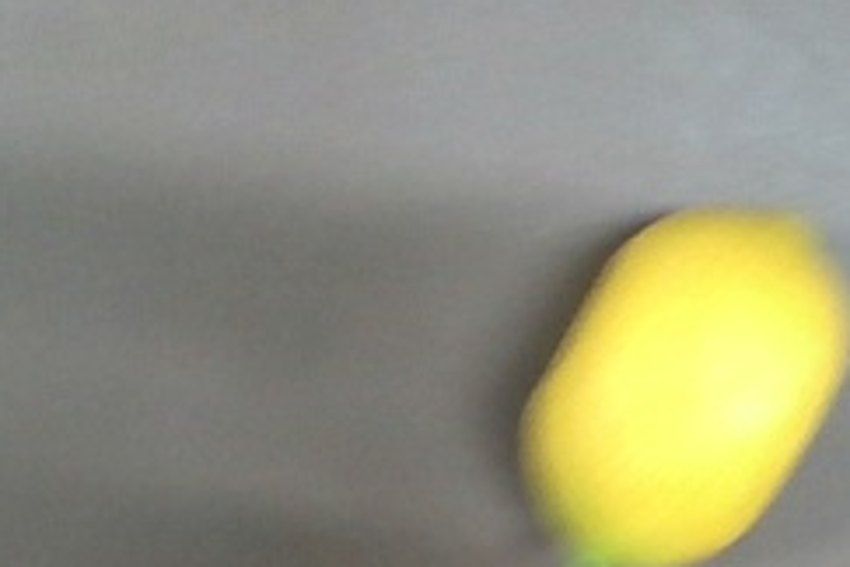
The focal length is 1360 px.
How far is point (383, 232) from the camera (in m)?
0.331
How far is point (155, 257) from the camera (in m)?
0.331
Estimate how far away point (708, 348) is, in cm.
27.3
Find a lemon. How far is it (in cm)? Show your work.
Location: (683, 393)
Opposite edges: (568, 331), (799, 461)
Apparent size = √((799 − 568)² + (461 − 331)²) = 265 px
Physical size ≈ 5.8 cm
Distance = focal length × physical size ÷ apparent size = 1360 × 5.8 ÷ 265 = 29.8 cm
